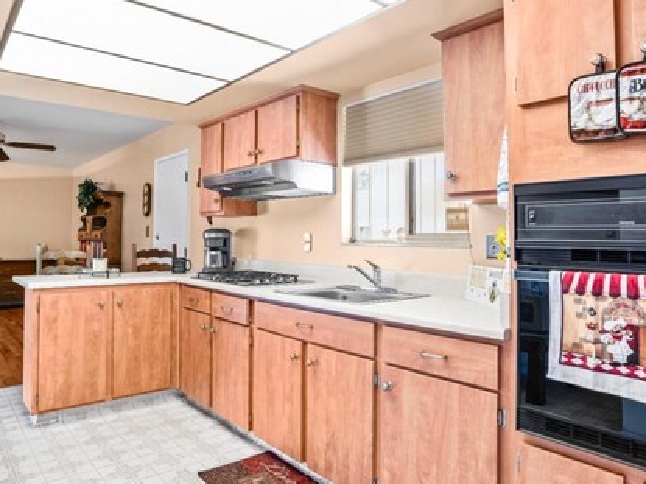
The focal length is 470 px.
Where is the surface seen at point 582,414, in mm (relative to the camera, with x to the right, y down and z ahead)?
(729, 488, 1387)

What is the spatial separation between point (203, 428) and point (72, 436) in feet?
2.53

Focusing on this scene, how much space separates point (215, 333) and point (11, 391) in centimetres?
188

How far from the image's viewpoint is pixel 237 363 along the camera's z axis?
107 inches

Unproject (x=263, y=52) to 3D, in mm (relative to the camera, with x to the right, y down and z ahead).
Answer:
(-317, -1001, 2440)

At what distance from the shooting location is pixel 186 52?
244 centimetres

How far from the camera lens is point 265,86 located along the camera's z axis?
119 inches

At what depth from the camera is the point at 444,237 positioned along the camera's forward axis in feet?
8.54

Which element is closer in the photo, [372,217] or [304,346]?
[304,346]

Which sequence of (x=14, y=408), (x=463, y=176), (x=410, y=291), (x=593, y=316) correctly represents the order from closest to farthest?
(x=593, y=316), (x=463, y=176), (x=410, y=291), (x=14, y=408)

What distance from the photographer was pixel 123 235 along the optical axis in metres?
6.32

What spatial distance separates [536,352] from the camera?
4.86 ft

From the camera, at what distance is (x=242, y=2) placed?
192cm

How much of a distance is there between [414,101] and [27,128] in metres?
4.71

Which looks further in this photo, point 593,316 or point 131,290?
point 131,290

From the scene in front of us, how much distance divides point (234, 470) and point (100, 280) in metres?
1.52

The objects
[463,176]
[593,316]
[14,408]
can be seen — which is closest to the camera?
[593,316]

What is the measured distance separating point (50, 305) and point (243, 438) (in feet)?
4.77

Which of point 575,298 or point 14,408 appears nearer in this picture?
point 575,298

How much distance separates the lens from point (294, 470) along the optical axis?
2373mm

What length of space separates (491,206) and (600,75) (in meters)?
1.01

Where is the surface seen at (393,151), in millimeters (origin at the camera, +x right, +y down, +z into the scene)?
(401, -529, 2774)

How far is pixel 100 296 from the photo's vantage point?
2.99 m
